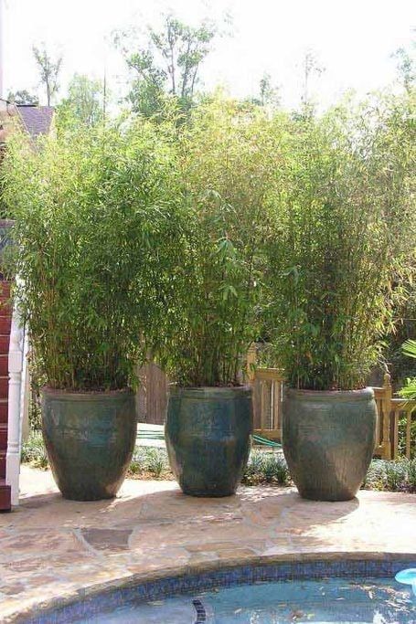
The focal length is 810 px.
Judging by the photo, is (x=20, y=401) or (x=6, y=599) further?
(x=20, y=401)

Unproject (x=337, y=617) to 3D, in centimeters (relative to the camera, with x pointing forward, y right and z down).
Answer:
(338, 54, 128)

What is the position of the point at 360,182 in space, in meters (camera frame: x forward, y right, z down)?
(4.75, 0.90, -0.76)

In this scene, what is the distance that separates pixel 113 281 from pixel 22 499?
5.10 feet

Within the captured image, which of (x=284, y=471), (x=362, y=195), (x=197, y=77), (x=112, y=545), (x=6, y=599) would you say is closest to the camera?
(x=6, y=599)

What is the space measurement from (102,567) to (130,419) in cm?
153

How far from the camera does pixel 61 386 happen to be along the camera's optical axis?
510 centimetres

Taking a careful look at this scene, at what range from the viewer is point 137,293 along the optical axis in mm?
4914

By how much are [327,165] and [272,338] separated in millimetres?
1159

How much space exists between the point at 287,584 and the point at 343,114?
2.72 metres

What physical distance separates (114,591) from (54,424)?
5.75 feet

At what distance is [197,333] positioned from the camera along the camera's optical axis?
5.11 m

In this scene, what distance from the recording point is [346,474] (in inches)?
197

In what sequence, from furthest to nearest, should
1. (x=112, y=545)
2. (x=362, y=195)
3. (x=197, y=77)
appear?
(x=197, y=77)
(x=362, y=195)
(x=112, y=545)

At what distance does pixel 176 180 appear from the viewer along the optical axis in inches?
190

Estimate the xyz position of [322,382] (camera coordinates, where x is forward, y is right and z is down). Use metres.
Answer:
(5.14, 0.73, 0.45)

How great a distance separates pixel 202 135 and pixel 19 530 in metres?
2.49

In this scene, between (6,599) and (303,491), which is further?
(303,491)

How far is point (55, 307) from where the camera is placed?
4.86 m

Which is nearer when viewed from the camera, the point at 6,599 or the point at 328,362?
the point at 6,599

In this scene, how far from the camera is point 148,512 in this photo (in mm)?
4793

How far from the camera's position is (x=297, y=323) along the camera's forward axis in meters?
4.96

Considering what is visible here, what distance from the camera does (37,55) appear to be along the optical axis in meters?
27.0
